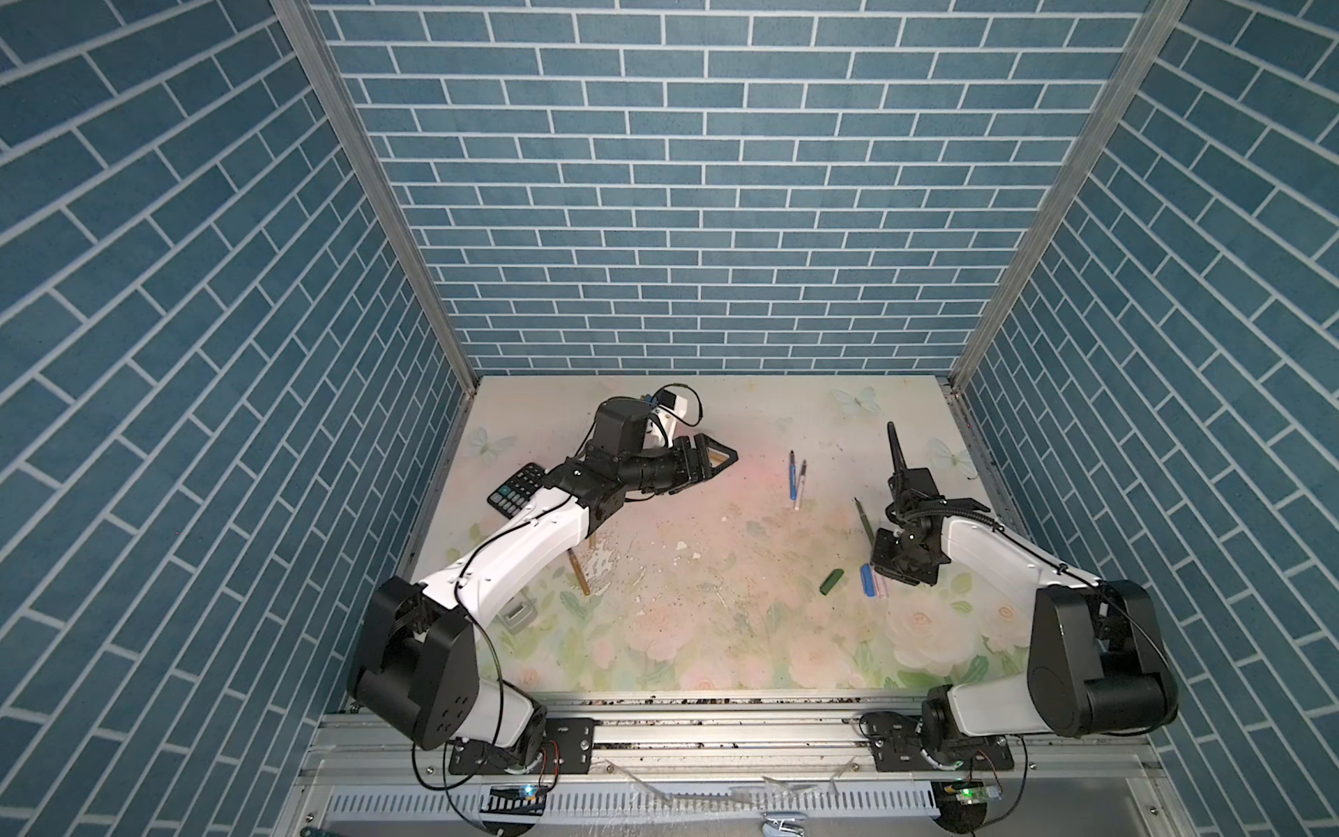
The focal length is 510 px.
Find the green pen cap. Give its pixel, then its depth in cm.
(830, 581), 91.3 cm
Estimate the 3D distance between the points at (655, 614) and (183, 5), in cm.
97.6
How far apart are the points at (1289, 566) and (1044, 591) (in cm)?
36.4
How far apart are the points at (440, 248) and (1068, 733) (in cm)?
116.2
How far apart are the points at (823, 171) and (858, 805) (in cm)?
98.6
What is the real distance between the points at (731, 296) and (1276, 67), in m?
0.79
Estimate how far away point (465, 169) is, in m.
0.89
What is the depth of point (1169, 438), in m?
0.72
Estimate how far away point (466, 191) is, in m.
0.92
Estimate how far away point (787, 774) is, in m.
0.73
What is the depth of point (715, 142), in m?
0.85
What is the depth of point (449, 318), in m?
1.12
